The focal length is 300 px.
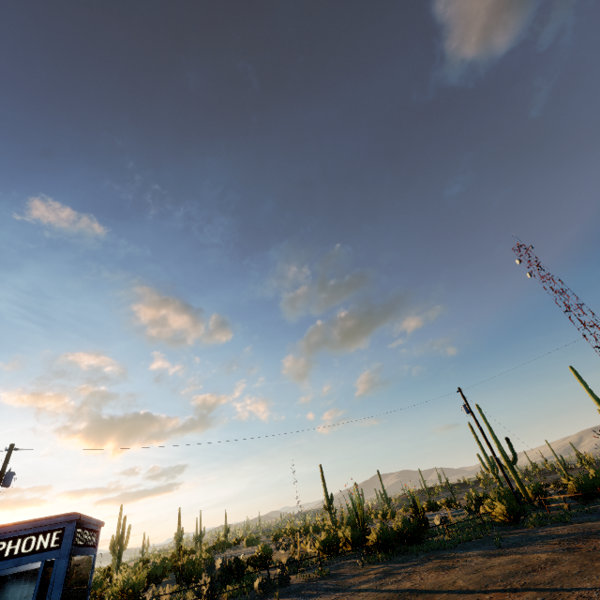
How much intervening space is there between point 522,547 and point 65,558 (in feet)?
53.4

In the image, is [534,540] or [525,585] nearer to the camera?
[525,585]

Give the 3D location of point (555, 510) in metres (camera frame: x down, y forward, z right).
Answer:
(14.48, 20.64, 17.58)

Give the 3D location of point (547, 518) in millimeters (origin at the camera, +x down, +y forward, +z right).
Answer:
(13134, 18000, 14822)

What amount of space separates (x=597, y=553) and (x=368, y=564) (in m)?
10.5

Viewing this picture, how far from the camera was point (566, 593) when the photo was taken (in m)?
6.63

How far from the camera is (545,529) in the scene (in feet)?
49.1

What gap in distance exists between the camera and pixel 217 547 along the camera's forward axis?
76.9m

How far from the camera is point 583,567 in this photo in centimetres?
817

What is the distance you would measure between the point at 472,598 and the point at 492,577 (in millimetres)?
1814

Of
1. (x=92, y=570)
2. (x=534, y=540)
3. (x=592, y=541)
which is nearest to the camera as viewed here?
(x=92, y=570)

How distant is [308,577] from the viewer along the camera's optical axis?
1545cm

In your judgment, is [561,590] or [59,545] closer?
[59,545]

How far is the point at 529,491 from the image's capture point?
95.6ft

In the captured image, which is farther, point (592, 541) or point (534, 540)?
point (534, 540)

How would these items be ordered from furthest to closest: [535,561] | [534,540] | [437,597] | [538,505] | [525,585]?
[538,505] → [534,540] → [535,561] → [437,597] → [525,585]

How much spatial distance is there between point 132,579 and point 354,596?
50.2 ft

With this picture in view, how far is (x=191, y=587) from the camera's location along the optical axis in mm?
13891

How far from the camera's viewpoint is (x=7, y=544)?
2.57 meters

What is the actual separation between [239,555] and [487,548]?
149 feet

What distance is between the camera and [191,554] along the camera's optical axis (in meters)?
77.8

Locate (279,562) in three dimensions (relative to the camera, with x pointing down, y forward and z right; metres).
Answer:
(16.64, 18.98, -1.28)

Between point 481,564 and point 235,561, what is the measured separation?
13.3 metres
